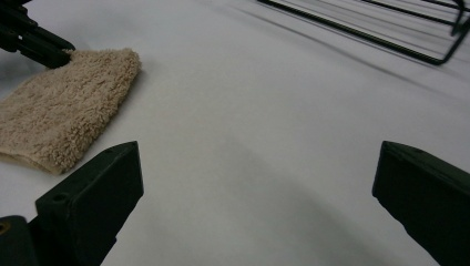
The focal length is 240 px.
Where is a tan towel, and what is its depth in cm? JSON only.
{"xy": [58, 110], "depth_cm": 20.1}
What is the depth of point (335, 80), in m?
0.19
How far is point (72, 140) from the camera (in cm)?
18.0
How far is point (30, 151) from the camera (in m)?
0.18
